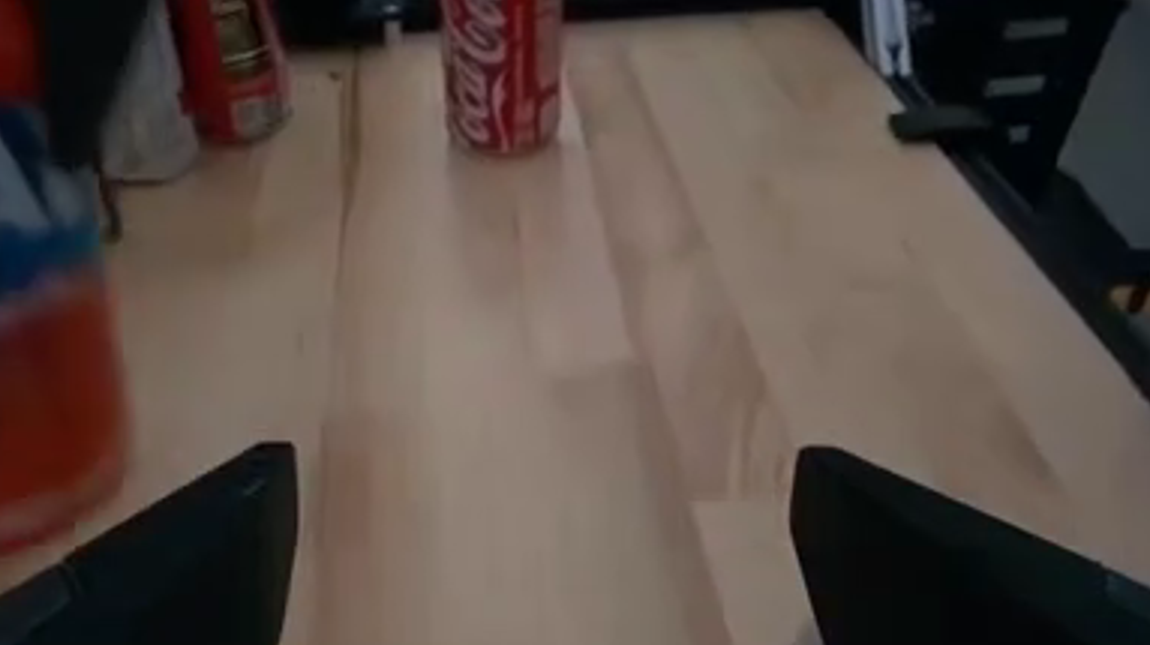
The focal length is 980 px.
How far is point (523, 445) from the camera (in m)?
0.385
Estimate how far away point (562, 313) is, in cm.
44.5
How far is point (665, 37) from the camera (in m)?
0.664
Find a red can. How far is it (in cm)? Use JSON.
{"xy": [502, 16], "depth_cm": 49.6}
